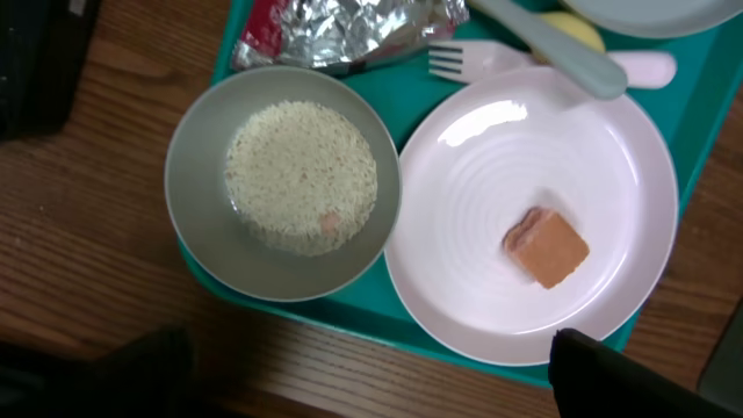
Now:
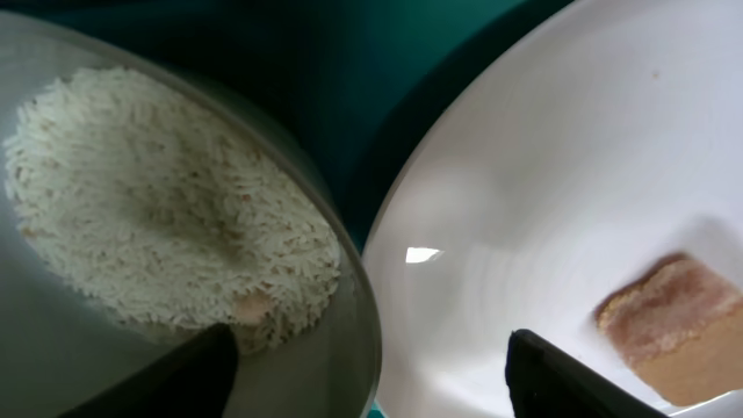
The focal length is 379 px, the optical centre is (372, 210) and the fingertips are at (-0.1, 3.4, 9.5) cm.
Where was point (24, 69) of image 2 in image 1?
[261, 96]
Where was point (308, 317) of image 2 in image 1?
[357, 228]
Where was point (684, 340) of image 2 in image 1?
[535, 235]
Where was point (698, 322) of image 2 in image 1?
[540, 226]
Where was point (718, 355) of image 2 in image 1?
[551, 245]
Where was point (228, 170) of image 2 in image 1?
[334, 144]
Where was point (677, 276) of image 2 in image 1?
[534, 215]
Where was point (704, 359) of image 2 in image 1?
[546, 248]
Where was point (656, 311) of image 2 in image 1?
[527, 231]
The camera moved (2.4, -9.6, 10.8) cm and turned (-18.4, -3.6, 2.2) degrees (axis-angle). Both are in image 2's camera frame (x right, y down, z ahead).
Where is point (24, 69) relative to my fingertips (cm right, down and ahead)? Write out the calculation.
Match in image 1: (261, 96)
Lens distortion: small
Corrected for the turn = (261, 96) rotated by (18.4, 3.6, -2.2) degrees = (263, -48)
Disparity in x = 263 - 24 = 239 px
Pixels from centre = 263 - 372 = -109 px
Depth = (focal length * move right - pixels from centre * move ahead) / disparity = (379 * 2.4 - (-109) * 10.8) / 239 = (909.6 - (-1177.2)) / 239 = 2086.8 / 239 = 8.7 cm
Right of the camera = (x - centre x) * depth / focal length = (24 - 372) * 8.7 / 379 = -8.0 cm
Down from the camera = (y - centre y) * depth / focal length = (69 - 210) * 8.7 / 379 = -3.2 cm
Offset = (right, down, depth) - fingertips = (-8.0, -3.2, 8.7) - (-0.1, 3.4, 9.5) = (-7.9, -6.6, -0.8) cm
Between the fingers? no
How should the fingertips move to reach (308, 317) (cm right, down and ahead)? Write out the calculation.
Match in image 1: (357, 228)
Lens distortion: small
Corrected for the turn = (357, 228) rotated by (18.4, 3.6, -2.2) degrees = (379, 104)
Disparity in y = 104 - 317 = -213 px
Pixels from centre = 104 - 210 = -106 px
Depth = (focal length * move down - pixels from centre * move ahead) / disparity = (379 * (-9.6) - (-106) * 10.8) / (-213) = (-3638.4 - (-1144.8)) / (-213) = -2493.6 / (-213) = 11.7 cm
Right of the camera = (x - centre x) * depth / focal length = (308 - 372) * 11.7 / 379 = -2.0 cm
Down from the camera = (y - centre y) * depth / focal length = (317 - 210) * 11.7 / 379 = 3.3 cm
Offset = (right, down, depth) - fingertips = (-2.0, 3.3, 11.7) - (-0.1, 3.4, 9.5) = (-1.9, -0.1, 2.2) cm
Between the fingers? no
